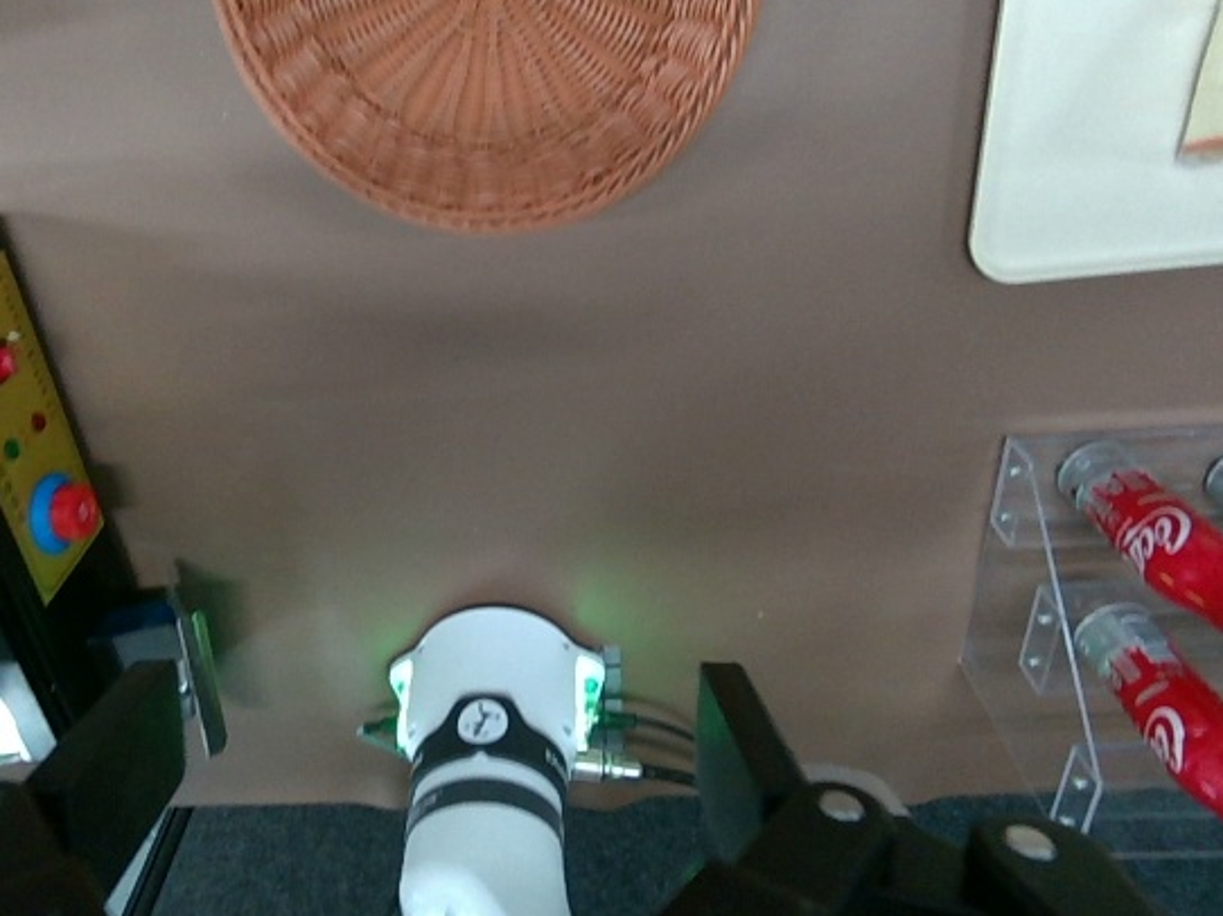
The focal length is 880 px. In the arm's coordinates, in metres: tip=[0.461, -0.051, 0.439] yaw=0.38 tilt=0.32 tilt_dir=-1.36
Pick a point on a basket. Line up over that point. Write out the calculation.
Basket: at (493, 32)
Where the gripper would land: (525, 166)
Error right in the image ≈ -0.020 m
Error up in the image ≈ 0.075 m
Image right, in the arm's axes = (cos(yaw), sin(yaw)) = (cos(0.38), sin(0.38)) = (0.929, 0.371)
Image up, in the arm's axes = (-sin(yaw), cos(yaw)) = (-0.371, 0.929)
Move = error right × image right + error up × image up = -0.020 × (0.929, 0.371) + 0.075 × (-0.371, 0.929) = (-0.046, 0.062) m
New position = tip + move = (0.461, -0.051) + (-0.046, 0.062) = (0.415, 0.011) m
Length of the move = √((-0.046)² + 0.062²) = 0.077 m
Lined up before the move (within 0.02 m)? 0.077 ≥ 0.02, so no
